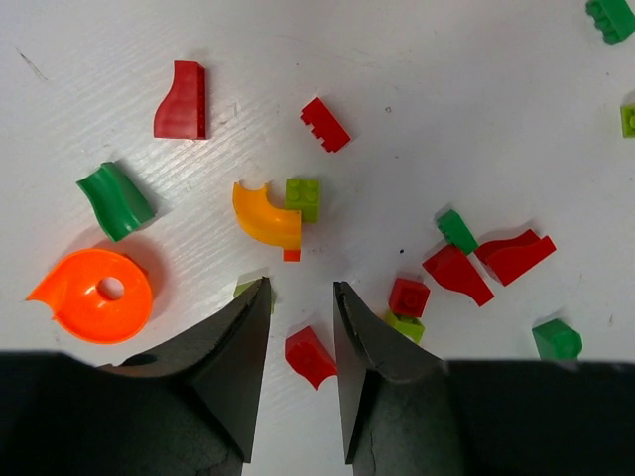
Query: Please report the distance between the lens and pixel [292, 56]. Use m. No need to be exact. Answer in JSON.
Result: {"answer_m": 0.18}
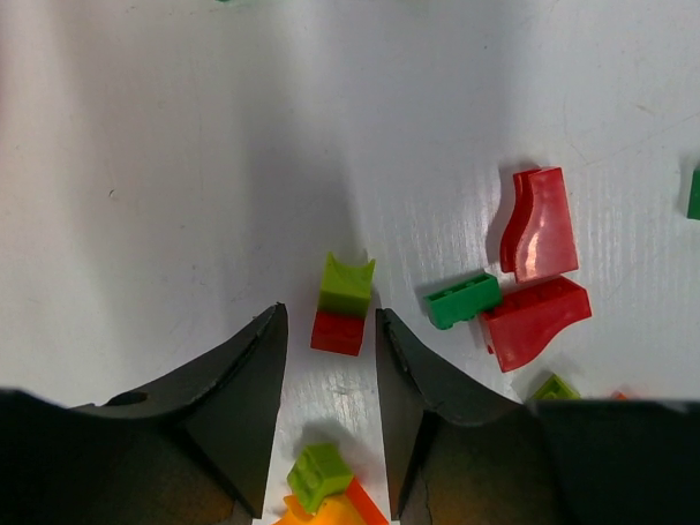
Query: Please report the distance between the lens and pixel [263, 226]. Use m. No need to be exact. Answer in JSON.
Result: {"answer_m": 0.15}
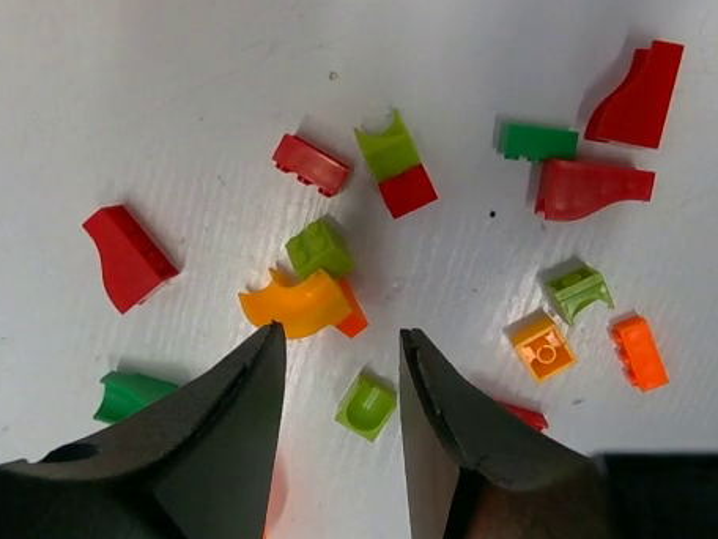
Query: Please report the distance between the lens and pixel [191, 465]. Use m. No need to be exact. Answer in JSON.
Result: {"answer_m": 0.08}
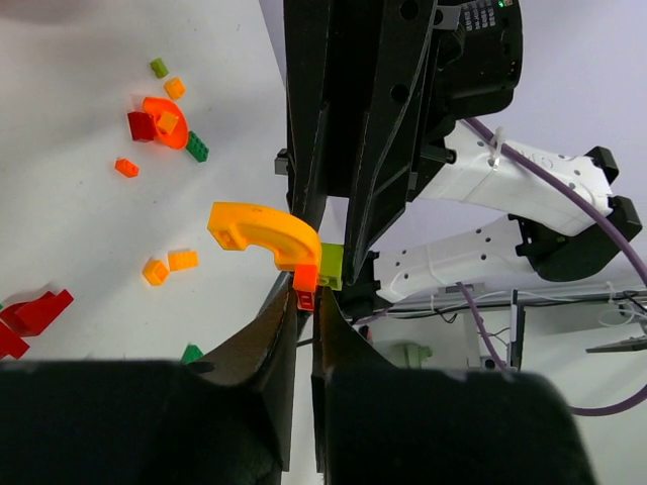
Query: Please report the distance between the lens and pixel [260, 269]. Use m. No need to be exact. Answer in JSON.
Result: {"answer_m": 0.54}
